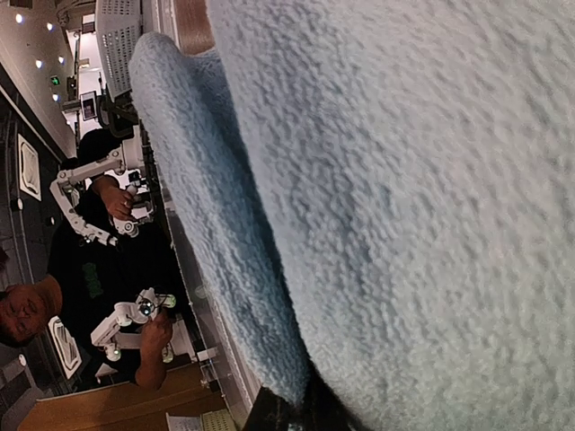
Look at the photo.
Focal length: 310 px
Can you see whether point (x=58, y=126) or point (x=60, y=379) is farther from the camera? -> point (x=58, y=126)
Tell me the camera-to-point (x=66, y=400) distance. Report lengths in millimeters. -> 1422
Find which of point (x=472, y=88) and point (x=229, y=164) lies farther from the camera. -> point (x=229, y=164)
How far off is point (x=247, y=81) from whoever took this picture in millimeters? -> 61
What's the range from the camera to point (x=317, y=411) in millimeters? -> 63
